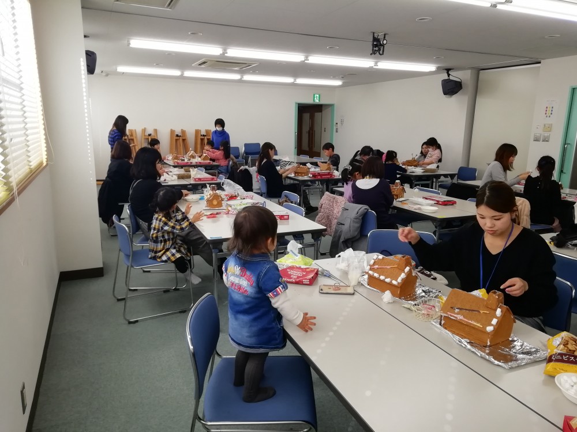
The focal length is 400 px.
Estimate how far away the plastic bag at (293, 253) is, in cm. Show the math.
Opposite edges: (276, 260), (313, 260)
Actual size ~ 21.5 cm
Apparent size = 313 - 276 = 37 px
Depth = focal length * actual size / apparent size = 400 * 21.5 / 37 = 232.4 cm
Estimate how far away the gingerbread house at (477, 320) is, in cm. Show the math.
Opposite edges: (440, 319), (514, 319)
Actual size ~ 28.1 cm
Apparent size = 514 - 440 = 74 px
Depth = focal length * actual size / apparent size = 400 * 28.1 / 74 = 151.9 cm
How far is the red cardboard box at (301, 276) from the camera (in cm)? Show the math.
Opposite edges: (279, 271), (318, 275)
Actual size ~ 20.6 cm
Apparent size = sqrt((318 - 279)**2 + (275 - 271)**2) = 39 px
Depth = focal length * actual size / apparent size = 400 * 20.6 / 39 = 211.3 cm
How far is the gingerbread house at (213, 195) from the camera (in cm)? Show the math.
Opposite edges: (213, 185), (213, 208)
Actual size ~ 23.1 cm
Apparent size = 208 - 185 = 23 px
Depth = focal length * actual size / apparent size = 400 * 23.1 / 23 = 401.7 cm
